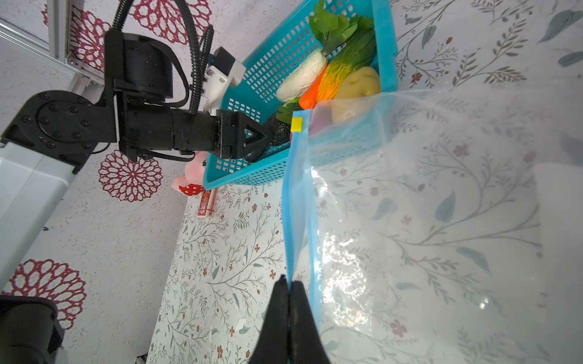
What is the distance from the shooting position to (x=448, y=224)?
20.2 cm

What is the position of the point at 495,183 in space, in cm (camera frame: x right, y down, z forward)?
(19.0, 0.6, 18.8)

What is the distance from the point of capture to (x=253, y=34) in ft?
1.605

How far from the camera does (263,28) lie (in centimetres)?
47.6

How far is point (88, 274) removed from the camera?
0.559 metres

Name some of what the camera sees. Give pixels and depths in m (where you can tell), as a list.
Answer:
- zip-top bag (426,221): 0.216 m
- zipper (287,204)

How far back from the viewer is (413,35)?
0.961ft

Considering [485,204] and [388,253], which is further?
[388,253]

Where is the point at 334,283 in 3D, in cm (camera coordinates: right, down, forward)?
(5.7, 12.8, 26.2)

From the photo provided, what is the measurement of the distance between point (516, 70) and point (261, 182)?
367mm

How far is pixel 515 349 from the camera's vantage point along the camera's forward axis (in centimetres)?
15.3

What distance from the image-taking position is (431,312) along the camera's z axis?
192 mm

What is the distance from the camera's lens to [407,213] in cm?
23.1

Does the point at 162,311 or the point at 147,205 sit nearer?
the point at 162,311

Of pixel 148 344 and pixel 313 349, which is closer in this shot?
pixel 313 349

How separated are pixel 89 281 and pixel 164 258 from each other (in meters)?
0.186

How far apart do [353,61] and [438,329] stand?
315mm

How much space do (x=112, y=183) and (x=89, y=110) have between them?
1.821 feet
